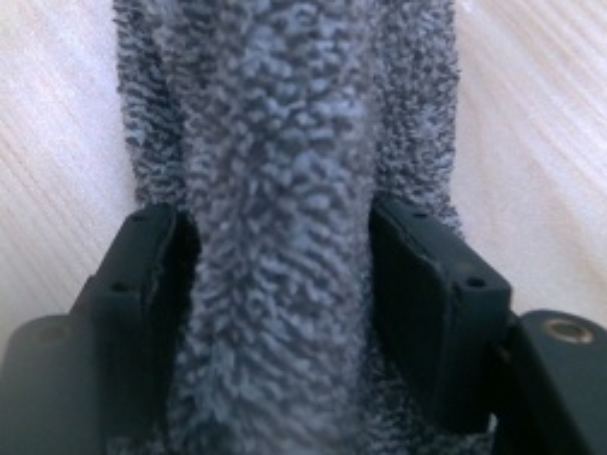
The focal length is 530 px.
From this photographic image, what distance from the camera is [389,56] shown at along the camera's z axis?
0.106 meters

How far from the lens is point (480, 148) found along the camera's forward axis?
0.453 ft

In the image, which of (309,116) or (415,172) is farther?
(415,172)

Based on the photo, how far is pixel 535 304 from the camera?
0.131 m

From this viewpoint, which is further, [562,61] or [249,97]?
[562,61]

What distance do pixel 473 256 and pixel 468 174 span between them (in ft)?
0.187

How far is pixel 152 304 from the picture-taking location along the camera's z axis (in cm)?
7.1

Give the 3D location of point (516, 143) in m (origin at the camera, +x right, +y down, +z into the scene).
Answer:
(0.053, -0.022, 0.141)

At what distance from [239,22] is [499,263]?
88mm

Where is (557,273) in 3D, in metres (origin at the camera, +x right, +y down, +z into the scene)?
(0.060, 0.011, 0.134)

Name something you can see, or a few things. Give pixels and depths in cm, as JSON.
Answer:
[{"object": "folded grey terry cloth", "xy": [285, 107], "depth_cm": 7.5}]

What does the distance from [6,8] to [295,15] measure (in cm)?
8.9

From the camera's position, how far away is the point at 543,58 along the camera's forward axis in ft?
0.491

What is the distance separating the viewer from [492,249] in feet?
0.433

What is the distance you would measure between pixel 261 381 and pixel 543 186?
0.097 metres

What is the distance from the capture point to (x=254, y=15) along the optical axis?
0.074m

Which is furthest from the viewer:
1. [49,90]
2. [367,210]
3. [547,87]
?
[547,87]

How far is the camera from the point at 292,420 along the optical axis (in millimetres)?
74
